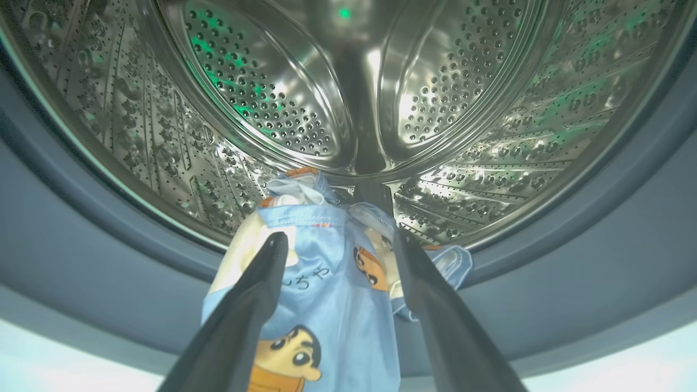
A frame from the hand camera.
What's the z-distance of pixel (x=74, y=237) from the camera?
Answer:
Looks like 12.8 cm.
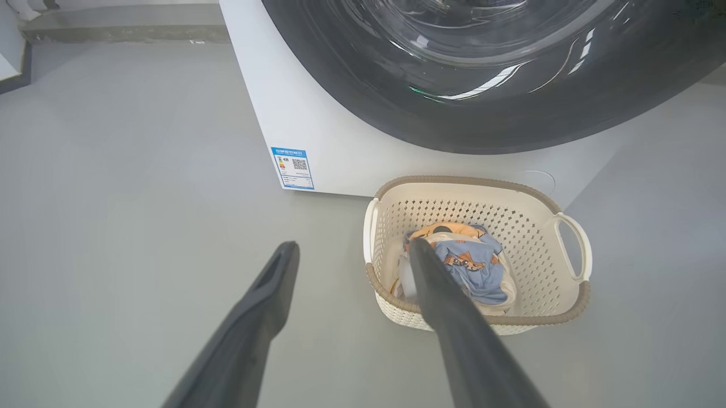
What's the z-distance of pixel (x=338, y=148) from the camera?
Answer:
Looks like 47.1 cm.
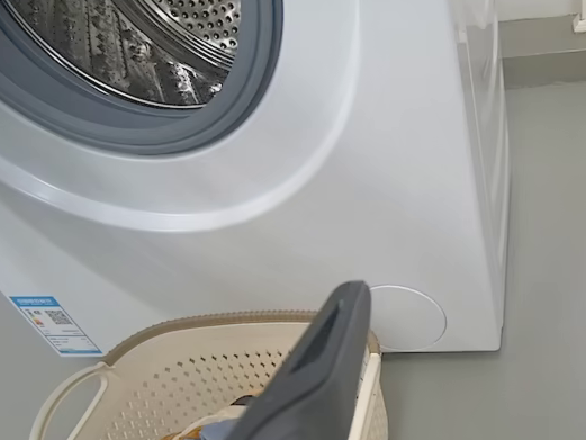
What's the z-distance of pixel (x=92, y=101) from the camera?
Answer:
Looks like 58.3 cm.
